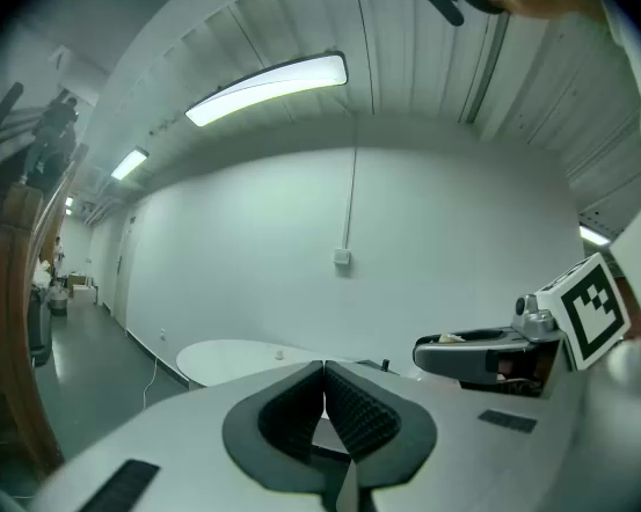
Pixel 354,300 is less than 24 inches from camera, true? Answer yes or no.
No
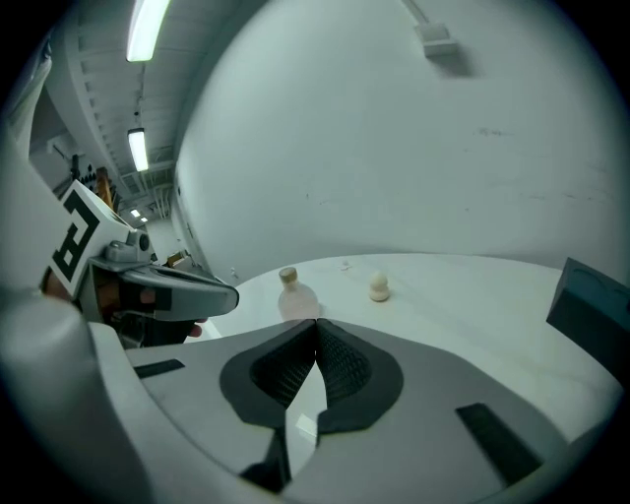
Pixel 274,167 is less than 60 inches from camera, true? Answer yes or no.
Yes
